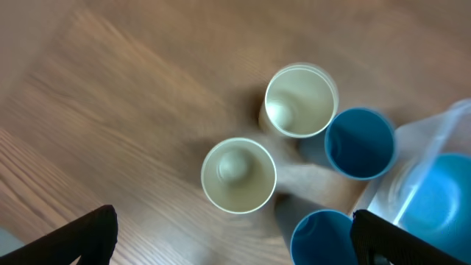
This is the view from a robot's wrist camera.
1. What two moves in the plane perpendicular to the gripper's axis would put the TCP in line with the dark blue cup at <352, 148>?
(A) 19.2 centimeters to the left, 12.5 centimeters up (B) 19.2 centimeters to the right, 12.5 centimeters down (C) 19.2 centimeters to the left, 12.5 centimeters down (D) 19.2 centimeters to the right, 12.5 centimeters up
(B) 19.2 centimeters to the right, 12.5 centimeters down
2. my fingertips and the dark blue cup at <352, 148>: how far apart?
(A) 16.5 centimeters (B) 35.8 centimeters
(B) 35.8 centimeters
